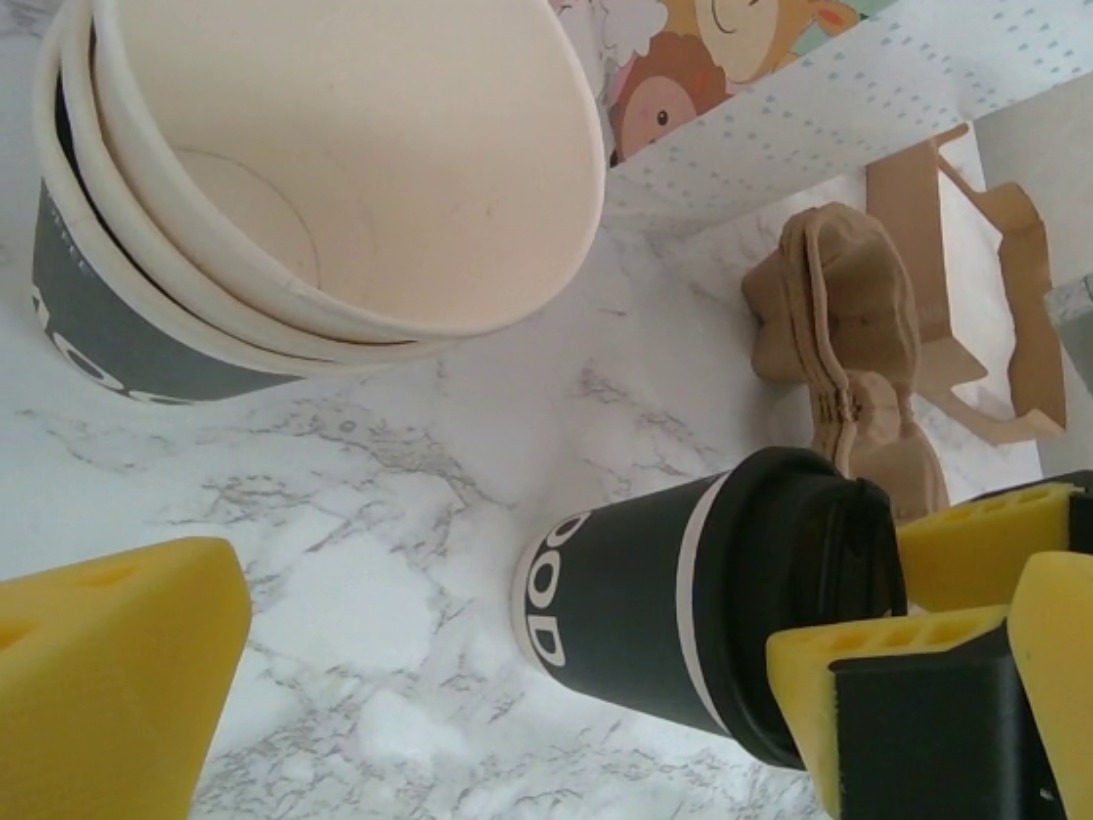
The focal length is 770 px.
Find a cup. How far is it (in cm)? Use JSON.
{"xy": [349, 116], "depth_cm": 18.6}
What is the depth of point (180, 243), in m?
0.107
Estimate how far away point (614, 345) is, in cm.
34.9
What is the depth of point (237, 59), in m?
0.166
